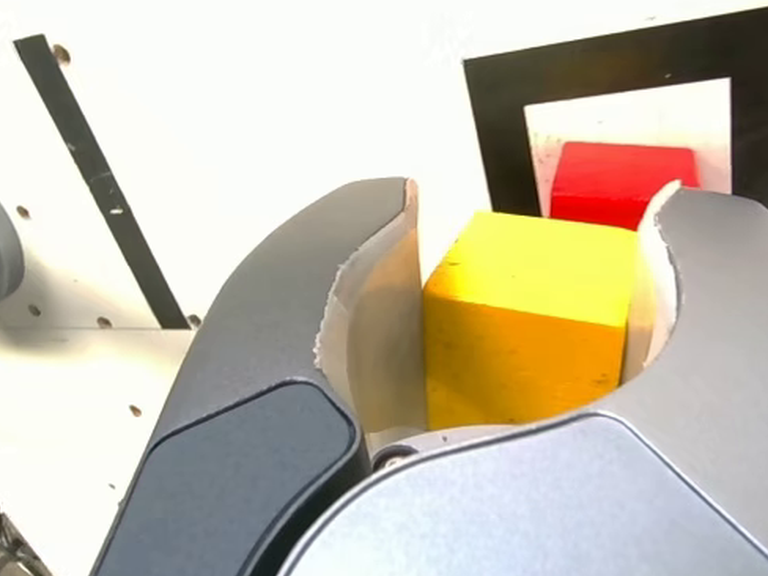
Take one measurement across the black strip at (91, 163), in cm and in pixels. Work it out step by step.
Real size ≈ 14.9 cm
Opposite edges: (27, 38), (177, 328)
Size in pixels = √((177 − 27)² + (328 − 38)²) = 326 px
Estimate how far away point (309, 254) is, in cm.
9.4
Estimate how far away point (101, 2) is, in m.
0.235
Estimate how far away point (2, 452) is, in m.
0.457
